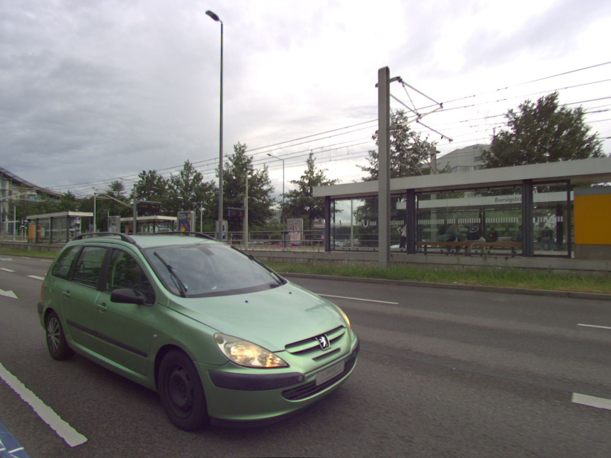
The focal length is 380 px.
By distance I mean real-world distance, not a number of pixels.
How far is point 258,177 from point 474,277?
131 feet

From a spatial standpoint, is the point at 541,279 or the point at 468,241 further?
the point at 468,241

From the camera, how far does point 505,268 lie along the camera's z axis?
1183 cm

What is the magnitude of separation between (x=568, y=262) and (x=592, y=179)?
113 inches

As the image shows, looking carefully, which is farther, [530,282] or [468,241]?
[468,241]

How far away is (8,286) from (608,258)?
18269mm

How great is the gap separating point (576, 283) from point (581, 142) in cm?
2816

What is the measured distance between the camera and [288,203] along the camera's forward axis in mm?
44412

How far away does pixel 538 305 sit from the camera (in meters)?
7.78

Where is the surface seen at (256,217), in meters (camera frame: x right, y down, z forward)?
(-6.44, -1.45, 49.78)

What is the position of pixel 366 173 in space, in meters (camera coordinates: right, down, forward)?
(6.00, -5.44, 38.34)

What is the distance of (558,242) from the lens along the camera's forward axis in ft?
37.1

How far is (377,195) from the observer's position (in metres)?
14.6

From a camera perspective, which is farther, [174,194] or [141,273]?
[174,194]

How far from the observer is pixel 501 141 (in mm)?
31704

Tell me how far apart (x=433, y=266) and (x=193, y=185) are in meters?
51.4

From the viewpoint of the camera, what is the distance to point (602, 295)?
28.0 feet

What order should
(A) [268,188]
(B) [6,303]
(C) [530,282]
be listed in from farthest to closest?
(A) [268,188] → (C) [530,282] → (B) [6,303]

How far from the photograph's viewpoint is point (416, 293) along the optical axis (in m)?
9.58

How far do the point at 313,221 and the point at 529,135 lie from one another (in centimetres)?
2316

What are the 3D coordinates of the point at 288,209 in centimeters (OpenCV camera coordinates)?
(-218, -237, 4667)

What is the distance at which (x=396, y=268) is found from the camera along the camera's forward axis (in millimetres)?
12125

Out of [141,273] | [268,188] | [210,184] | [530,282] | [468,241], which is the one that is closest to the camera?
[141,273]
